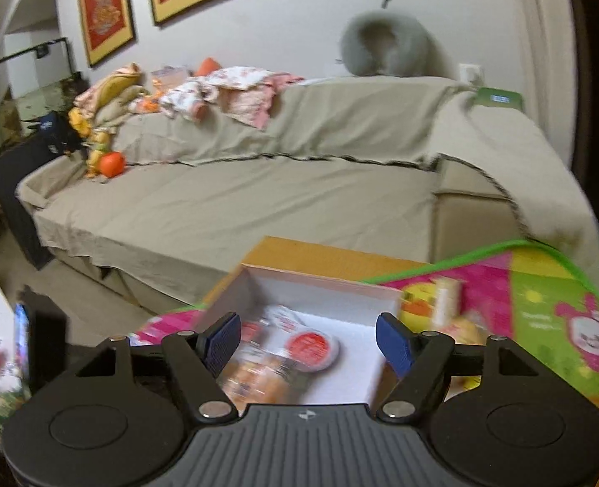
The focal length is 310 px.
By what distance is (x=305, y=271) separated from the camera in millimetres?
477

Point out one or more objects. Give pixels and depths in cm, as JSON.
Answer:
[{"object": "box", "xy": [303, 279], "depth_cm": 35.5}, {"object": "red-lidded cup", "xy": [313, 343], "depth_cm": 33.0}, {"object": "bread", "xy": [256, 381], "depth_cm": 27.7}, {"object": "beige covered sofa", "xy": [261, 196], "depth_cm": 87.5}]

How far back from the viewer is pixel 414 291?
0.394m

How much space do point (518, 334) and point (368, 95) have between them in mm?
868

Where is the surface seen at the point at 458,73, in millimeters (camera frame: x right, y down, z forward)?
(584, -627, 916)

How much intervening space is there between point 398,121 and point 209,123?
799 mm

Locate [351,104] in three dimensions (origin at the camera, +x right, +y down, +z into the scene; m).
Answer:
(0.171, -0.467, 0.963)

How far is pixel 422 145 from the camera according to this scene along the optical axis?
89.6 cm

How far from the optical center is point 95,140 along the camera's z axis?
1611mm

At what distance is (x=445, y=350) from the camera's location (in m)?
0.080

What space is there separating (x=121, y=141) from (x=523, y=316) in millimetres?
2010

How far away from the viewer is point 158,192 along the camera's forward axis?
3.644ft

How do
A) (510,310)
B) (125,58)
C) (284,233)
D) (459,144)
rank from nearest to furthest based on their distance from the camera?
(510,310), (459,144), (284,233), (125,58)

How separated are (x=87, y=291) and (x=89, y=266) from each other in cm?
22.6

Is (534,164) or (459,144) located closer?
(534,164)

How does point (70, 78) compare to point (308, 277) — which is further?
point (70, 78)

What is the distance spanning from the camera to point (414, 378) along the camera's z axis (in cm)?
6.7

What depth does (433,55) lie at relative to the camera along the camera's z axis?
92.1cm
